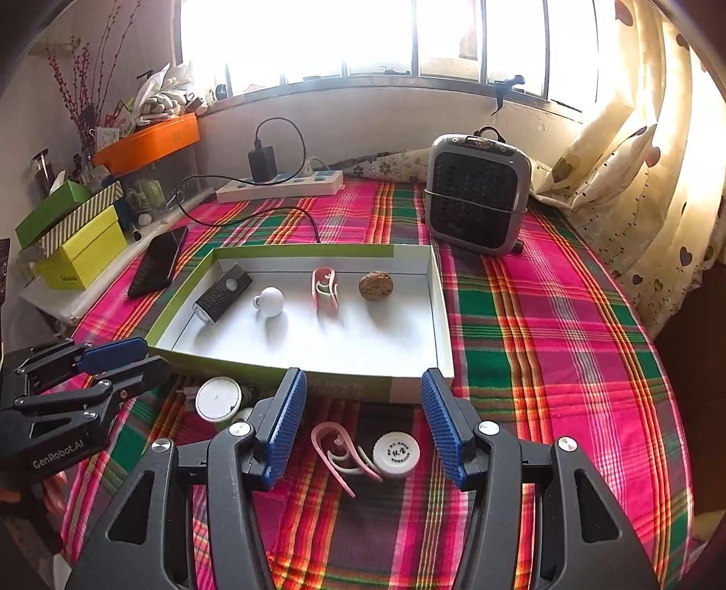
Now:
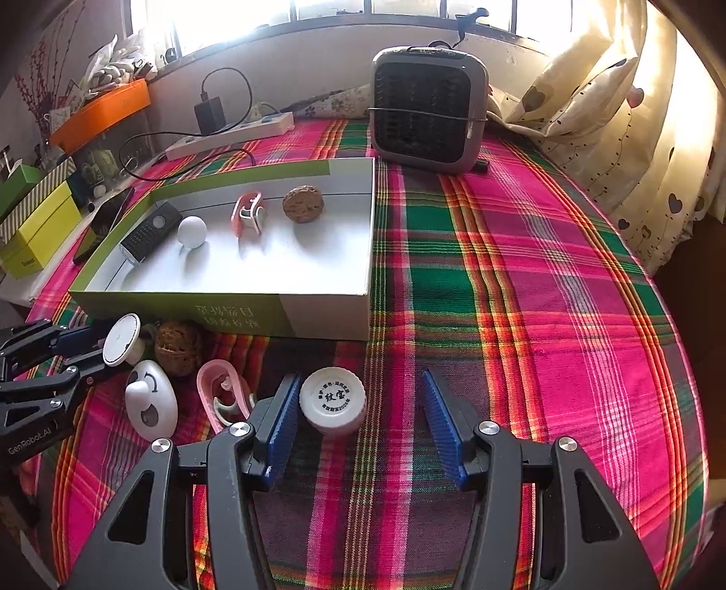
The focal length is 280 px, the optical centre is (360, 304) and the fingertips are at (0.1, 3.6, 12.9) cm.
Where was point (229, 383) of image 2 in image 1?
[342, 440]
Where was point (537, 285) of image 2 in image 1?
[557, 362]
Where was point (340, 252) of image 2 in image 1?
[410, 335]
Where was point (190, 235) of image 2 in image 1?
[271, 306]
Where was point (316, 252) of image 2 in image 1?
[390, 333]
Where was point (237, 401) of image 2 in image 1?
[351, 454]
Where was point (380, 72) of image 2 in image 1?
[439, 160]
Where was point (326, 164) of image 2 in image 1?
[391, 247]
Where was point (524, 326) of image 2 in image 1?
[546, 397]
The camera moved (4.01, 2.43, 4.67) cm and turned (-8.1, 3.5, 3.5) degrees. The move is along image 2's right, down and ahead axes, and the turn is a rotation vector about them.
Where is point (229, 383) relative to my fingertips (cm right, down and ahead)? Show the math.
Match in image 1: (342, 440)
Lens distortion: too large to triangulate
Depth: about 11.2 cm
Right of the camera: about -5.9 cm
Down from the camera: about 3.5 cm
Offset = (right, down, depth) - fingertips = (-5.9, 3.5, 11.2) - (0.1, 3.6, 12.9) = (-6.0, -0.1, -1.7) cm
Between the fingers? no
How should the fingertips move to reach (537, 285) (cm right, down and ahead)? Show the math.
Match in image 1: (557, 362)
Lens distortion: too large to triangulate
Depth: about 16.0 cm
Right of the camera: about 11.8 cm
Down from the camera: about -1.3 cm
Offset = (right, down, depth) - fingertips = (11.8, -1.3, 16.0) - (0.1, 3.6, 12.9) = (11.7, -4.9, 3.1) cm
Between the fingers? no
